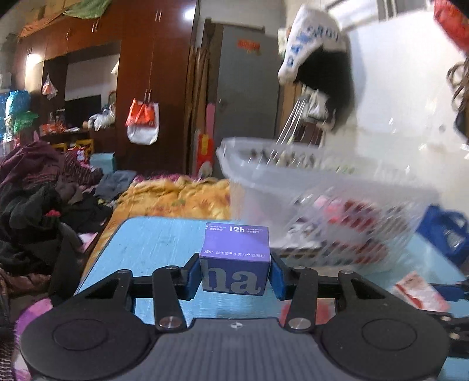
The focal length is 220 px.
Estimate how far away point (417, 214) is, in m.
0.204
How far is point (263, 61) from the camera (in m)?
2.172
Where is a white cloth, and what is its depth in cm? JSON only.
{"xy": [311, 38], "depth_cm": 86.0}
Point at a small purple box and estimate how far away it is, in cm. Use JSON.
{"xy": [234, 261], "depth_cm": 12.6}
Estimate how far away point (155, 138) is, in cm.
205.2
